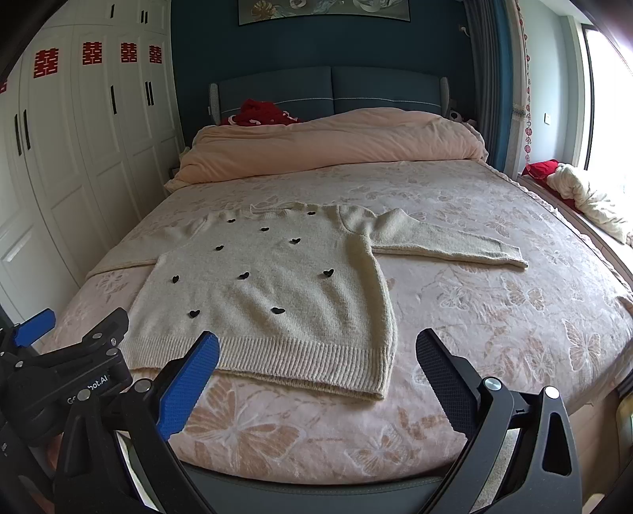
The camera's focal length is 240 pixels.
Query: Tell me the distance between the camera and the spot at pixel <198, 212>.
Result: 74 cm
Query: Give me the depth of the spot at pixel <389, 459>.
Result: 20 cm
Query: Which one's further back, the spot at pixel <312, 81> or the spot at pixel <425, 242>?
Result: The spot at pixel <312, 81>
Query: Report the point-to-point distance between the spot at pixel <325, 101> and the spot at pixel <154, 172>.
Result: 143 cm
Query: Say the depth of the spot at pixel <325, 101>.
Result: 156 cm
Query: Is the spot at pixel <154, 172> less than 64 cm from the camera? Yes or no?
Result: No
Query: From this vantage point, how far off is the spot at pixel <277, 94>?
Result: 151 cm
